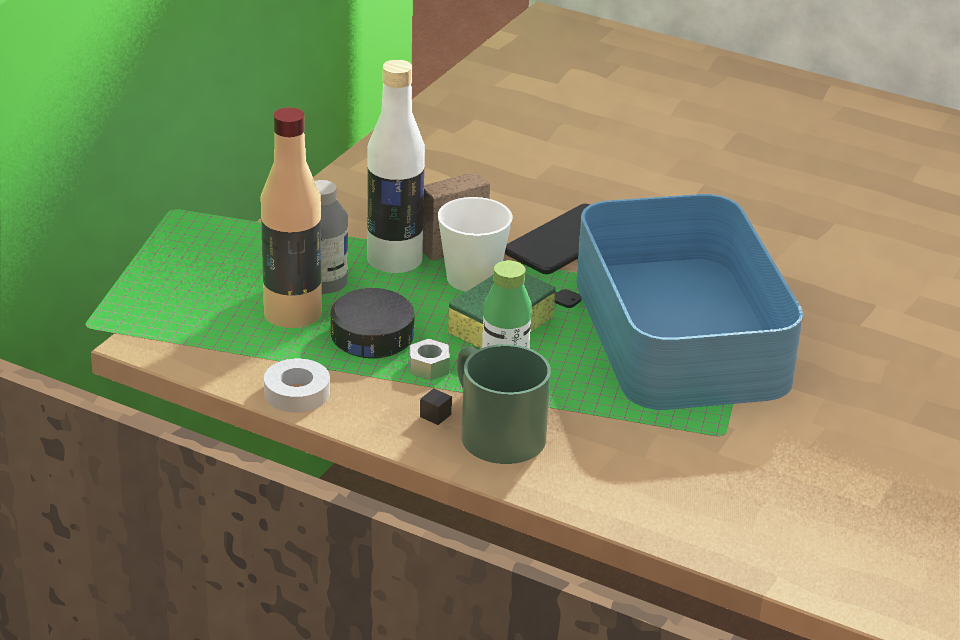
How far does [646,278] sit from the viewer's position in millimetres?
2163

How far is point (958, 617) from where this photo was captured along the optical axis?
1.733m

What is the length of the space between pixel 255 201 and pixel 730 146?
638 millimetres

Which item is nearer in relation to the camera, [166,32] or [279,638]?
[279,638]

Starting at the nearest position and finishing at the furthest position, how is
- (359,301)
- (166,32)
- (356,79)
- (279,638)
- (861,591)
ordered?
(279,638) < (861,591) < (359,301) < (166,32) < (356,79)

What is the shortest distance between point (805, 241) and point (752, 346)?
33.4cm

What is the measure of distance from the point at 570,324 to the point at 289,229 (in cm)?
31.2

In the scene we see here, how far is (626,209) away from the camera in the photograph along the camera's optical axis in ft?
7.041

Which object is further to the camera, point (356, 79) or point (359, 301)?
point (356, 79)

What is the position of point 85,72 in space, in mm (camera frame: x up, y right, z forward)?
(273, -436, 2223)

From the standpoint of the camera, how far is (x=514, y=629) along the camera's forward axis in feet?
4.873

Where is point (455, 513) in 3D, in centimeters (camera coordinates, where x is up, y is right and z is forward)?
(-28.9, -3.7, 300.3)

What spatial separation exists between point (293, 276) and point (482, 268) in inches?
8.19

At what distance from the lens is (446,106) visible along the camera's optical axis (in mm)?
2483

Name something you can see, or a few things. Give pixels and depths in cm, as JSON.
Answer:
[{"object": "bottle", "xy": [291, 229], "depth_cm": 200.0}, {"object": "bin", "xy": [687, 293], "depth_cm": 214.1}]

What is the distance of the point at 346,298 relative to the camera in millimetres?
2051

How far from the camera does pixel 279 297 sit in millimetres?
2047

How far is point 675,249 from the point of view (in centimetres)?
218.7
